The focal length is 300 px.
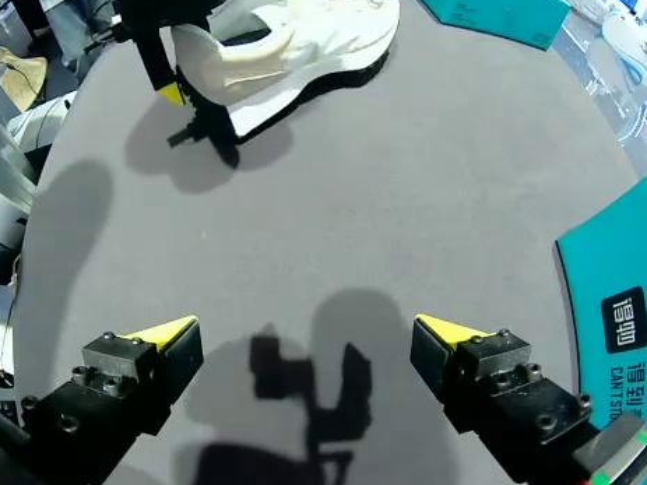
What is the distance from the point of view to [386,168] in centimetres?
27.0

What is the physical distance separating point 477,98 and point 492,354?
36.6cm

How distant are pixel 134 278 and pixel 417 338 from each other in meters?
0.228

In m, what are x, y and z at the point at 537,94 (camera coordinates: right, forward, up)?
(0.353, 0.343, 0.227)

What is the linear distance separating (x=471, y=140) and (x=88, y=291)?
427 millimetres

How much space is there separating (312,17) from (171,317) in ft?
0.996

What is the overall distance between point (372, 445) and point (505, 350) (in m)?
0.173

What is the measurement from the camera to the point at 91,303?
20.7 centimetres

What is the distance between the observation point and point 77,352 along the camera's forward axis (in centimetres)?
18.9

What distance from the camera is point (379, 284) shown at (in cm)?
23.3

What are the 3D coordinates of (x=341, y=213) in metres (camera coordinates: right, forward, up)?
(0.016, 0.252, 0.025)

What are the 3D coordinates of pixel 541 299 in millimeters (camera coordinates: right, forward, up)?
(216, 232, -62)

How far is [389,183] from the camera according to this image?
0.265 meters

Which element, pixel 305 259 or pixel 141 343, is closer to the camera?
pixel 141 343

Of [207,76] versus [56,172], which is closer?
[207,76]

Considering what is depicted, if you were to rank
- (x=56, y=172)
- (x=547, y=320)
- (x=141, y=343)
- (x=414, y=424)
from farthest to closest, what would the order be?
(x=56, y=172), (x=547, y=320), (x=414, y=424), (x=141, y=343)

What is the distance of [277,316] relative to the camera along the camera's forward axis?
22.0 centimetres

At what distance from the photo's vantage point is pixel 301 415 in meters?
0.195

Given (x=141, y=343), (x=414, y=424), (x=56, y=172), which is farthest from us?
(x=56, y=172)

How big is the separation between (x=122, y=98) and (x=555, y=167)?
581 millimetres

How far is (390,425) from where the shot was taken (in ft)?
0.637

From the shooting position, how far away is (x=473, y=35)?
38.6 centimetres

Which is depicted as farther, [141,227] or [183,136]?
[183,136]
